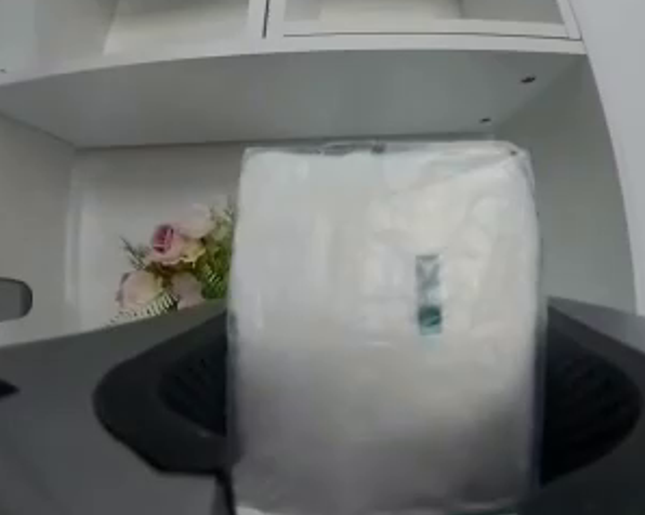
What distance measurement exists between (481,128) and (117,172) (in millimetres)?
579

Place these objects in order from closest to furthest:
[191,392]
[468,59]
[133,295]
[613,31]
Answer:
1. [191,392]
2. [468,59]
3. [133,295]
4. [613,31]

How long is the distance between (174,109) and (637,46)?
80.9cm

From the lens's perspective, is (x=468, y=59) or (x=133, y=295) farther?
(x=133, y=295)

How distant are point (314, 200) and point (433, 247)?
0.028 meters

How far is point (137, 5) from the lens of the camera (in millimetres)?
476

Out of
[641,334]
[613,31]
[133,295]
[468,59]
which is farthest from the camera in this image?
[613,31]

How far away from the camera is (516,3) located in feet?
0.812

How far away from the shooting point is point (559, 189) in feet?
0.933

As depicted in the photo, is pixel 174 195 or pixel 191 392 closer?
pixel 191 392

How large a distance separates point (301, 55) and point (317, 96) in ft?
0.273

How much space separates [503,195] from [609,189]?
0.814 ft

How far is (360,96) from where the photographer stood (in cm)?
30.2

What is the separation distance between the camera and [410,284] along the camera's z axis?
2.68 inches

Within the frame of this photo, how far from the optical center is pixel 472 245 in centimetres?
6.5

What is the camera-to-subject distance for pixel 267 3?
0.217m

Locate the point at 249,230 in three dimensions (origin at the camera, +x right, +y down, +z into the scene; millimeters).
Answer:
(-17, -6, 76)

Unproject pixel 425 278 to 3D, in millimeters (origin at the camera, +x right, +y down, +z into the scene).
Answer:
(21, 5, 67)

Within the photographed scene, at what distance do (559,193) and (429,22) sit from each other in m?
0.226

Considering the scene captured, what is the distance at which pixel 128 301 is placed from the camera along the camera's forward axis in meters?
0.322

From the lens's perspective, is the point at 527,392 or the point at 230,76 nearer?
the point at 527,392

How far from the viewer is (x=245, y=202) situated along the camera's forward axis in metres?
0.078

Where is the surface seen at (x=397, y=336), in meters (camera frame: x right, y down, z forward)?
(0.015, 0.017, 0.069)
